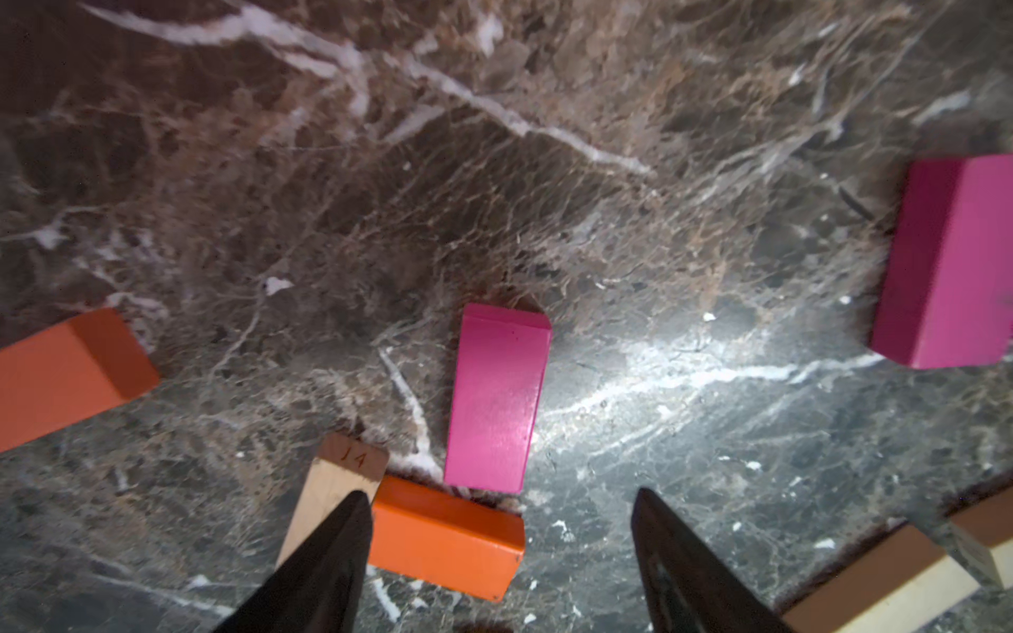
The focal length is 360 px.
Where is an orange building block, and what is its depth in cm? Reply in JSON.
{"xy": [445, 542], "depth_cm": 13.5}
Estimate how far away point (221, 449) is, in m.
0.14
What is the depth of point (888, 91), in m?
0.10
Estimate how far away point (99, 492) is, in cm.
14.7
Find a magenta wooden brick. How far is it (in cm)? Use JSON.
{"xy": [504, 337], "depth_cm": 11.2}
